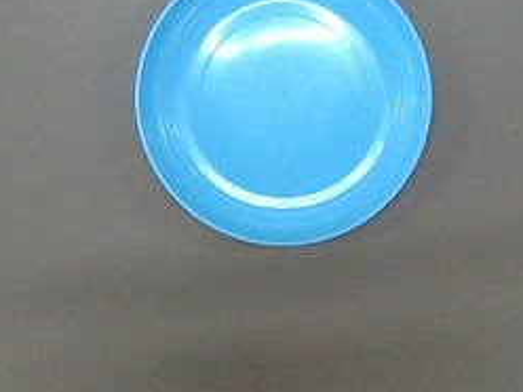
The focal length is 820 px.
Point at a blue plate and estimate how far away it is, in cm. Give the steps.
Position in the image: (281, 87)
Edge pixels: (136, 98), (431, 98)
Span in the image = 431 - 136 = 295 px
Physical span ≈ 19.7 cm
Distance = focal length × physical span / span in the image = 820 × 19.7 / 295 = 54.8 cm
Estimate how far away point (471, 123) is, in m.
0.567
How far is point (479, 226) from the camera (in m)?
0.573
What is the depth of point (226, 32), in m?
0.558
